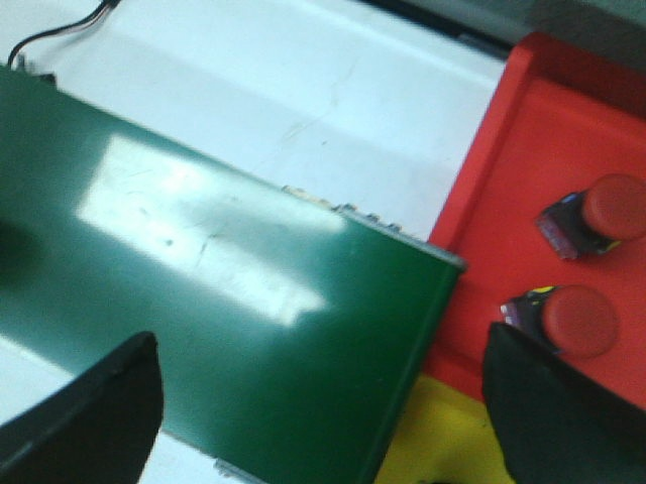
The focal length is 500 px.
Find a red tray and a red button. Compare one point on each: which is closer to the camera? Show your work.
Red tray: at (563, 125), depth: about 35.9 cm
Red button: at (579, 318), depth: about 26.1 cm
Depths: 26.1 < 35.9
Answer: red button
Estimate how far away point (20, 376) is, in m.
0.34
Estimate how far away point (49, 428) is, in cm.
7.5
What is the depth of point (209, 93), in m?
0.37
